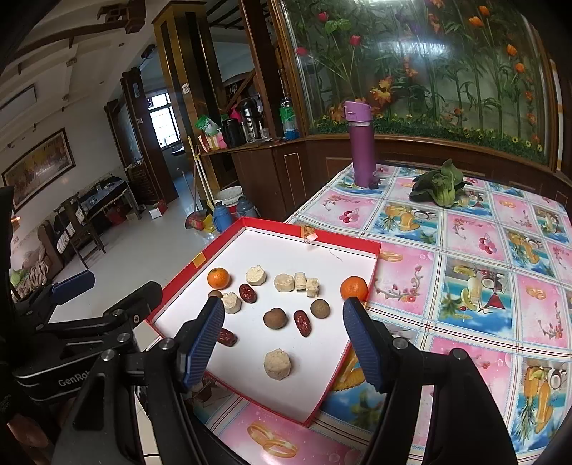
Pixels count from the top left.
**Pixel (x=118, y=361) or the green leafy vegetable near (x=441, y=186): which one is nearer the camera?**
pixel (x=118, y=361)

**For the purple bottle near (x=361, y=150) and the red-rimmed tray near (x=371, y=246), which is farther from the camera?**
purple bottle

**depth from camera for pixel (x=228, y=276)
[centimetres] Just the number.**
30.1

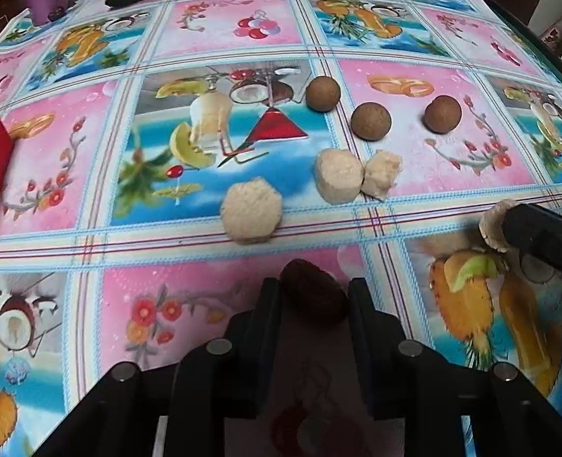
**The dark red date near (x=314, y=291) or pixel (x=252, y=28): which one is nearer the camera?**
dark red date near (x=314, y=291)

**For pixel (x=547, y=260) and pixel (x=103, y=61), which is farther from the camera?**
pixel (x=103, y=61)

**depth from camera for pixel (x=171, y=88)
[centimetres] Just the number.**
18.9

